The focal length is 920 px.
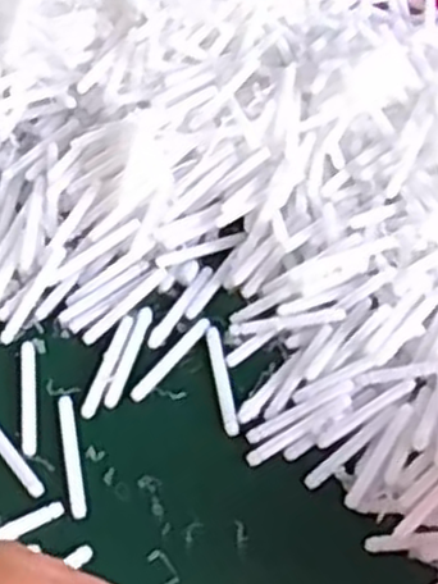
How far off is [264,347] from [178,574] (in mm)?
123

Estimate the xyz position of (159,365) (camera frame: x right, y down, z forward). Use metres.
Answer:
(-0.030, 0.037, 0.464)

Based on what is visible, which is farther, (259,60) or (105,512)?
(259,60)

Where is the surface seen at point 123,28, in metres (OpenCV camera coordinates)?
(-0.058, -0.161, 0.552)

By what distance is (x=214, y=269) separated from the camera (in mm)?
501

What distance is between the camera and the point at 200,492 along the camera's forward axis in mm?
431

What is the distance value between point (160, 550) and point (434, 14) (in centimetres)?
41.3

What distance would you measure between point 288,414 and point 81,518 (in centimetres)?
11.1

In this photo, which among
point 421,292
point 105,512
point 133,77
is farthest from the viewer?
point 133,77

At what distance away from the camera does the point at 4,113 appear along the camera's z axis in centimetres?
51.3

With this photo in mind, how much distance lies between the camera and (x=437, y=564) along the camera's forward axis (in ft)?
1.395

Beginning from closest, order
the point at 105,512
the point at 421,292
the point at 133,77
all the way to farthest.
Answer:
the point at 105,512 < the point at 421,292 < the point at 133,77

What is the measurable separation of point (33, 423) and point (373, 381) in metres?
0.166

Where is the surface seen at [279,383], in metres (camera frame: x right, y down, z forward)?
(0.029, 0.045, 0.464)

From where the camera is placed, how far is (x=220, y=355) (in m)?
0.473

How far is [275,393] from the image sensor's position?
46.1 centimetres

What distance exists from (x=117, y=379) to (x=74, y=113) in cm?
16.8

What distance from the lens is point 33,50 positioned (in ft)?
1.715

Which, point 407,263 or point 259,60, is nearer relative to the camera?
point 407,263

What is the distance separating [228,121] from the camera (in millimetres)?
520

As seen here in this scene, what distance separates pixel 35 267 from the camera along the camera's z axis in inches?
18.89

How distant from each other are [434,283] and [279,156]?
0.109 metres
